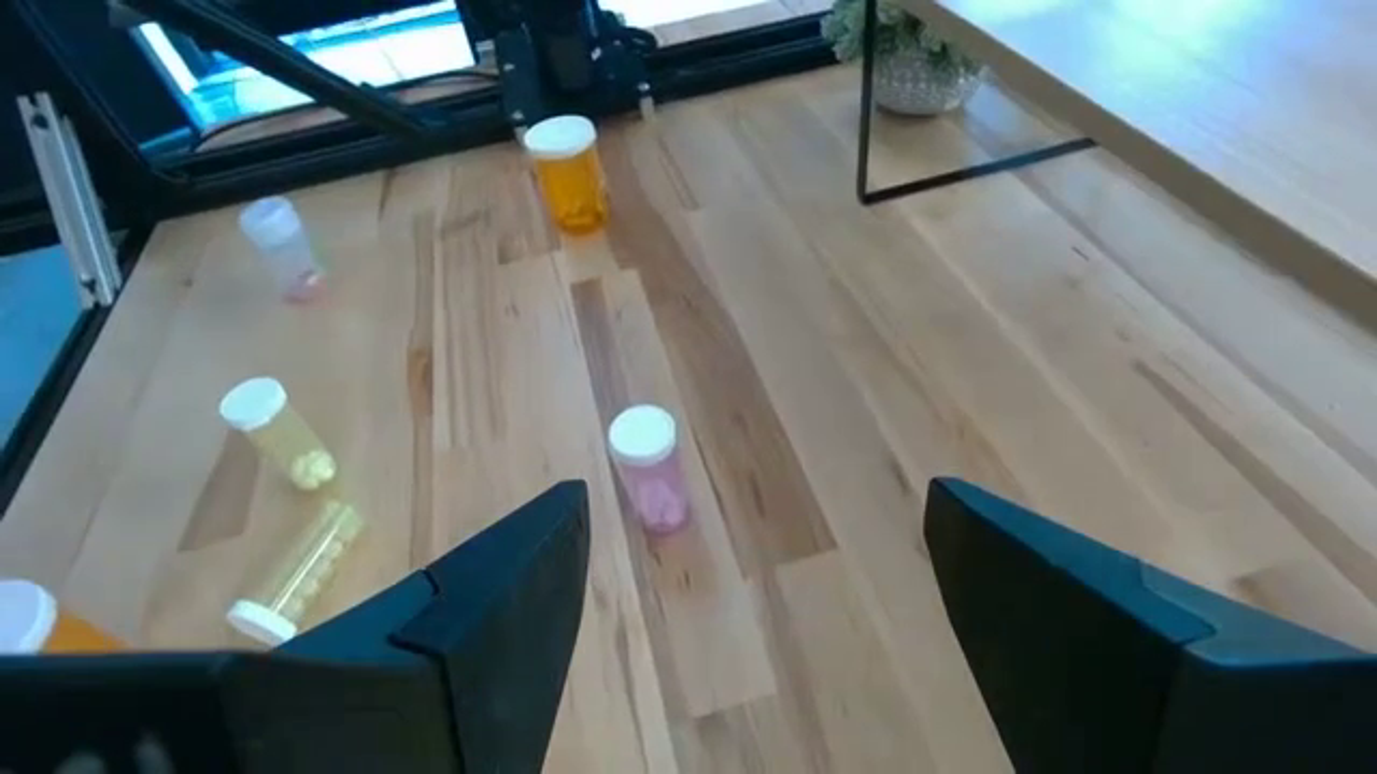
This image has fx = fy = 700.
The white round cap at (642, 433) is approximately 3 centimeters in width.
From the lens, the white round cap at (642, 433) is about 28 centimeters away.
